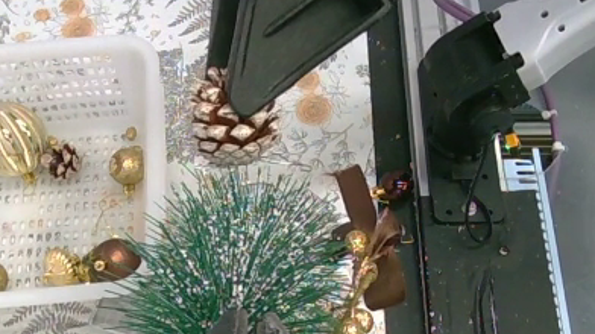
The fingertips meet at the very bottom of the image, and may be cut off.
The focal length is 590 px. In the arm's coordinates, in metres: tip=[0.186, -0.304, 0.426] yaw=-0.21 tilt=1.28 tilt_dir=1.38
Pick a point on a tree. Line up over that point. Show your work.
Tree: pixel (242, 246)
Going straight down, the gripper lands at: (249, 326)
Gap right in the image ≈ -0.004 m
Gap up in the image ≈ 0.028 m
Image right, in the arm's axes = (cos(yaw), sin(yaw)) = (cos(-0.21), sin(-0.21)) = (0.978, -0.208)
Image up, in the arm's axes = (-sin(yaw), cos(yaw)) = (0.208, 0.978)
Move = gap right × image right + gap up × image up = -0.004 × (0.978, -0.208) + 0.028 × (0.208, 0.978) = (0.002, 0.028) m
Goal = tip + move = (0.186, -0.304) + (0.002, 0.028) = (0.188, -0.276) m
Length of the move = √(0.002² + 0.028²) = 0.028 m
Lined up before the move (within 0.02 m)? 0.028 ≥ 0.02, so no
